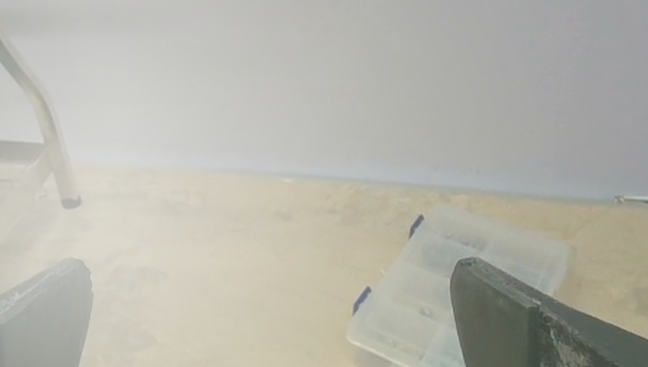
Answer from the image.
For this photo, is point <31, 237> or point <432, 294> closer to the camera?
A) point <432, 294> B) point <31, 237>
A
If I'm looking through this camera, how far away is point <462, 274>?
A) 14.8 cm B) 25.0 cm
A
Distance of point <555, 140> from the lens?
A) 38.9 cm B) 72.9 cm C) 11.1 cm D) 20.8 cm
B
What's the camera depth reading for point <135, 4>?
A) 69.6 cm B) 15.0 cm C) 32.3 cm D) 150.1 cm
A
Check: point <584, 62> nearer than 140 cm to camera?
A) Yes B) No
A
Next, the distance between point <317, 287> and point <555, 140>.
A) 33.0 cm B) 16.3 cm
A
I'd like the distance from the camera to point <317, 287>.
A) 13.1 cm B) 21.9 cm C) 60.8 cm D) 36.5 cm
C
